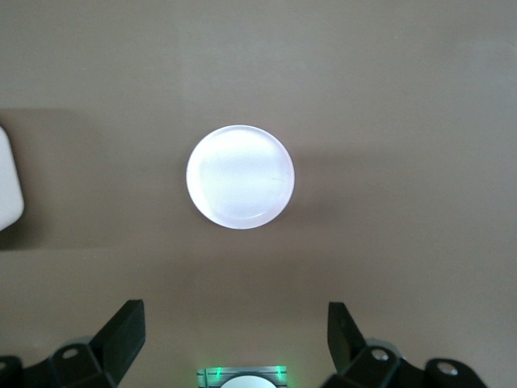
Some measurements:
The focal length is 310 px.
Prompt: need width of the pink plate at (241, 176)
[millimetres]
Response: 188

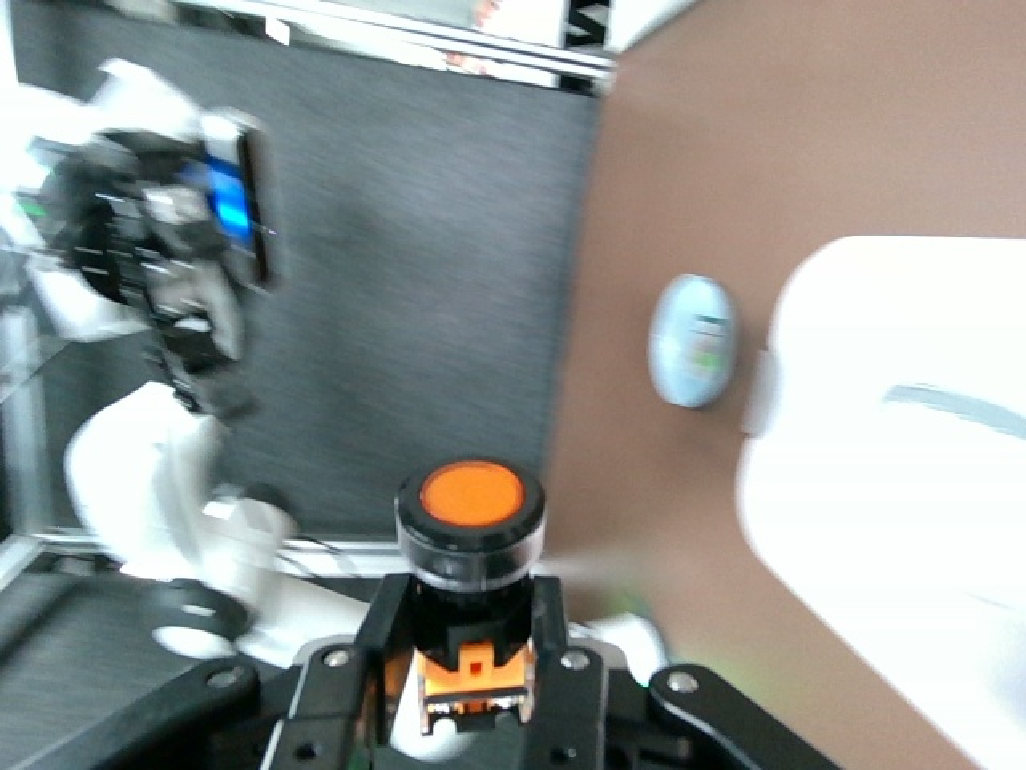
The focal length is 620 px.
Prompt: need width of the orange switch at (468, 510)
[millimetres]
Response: 24

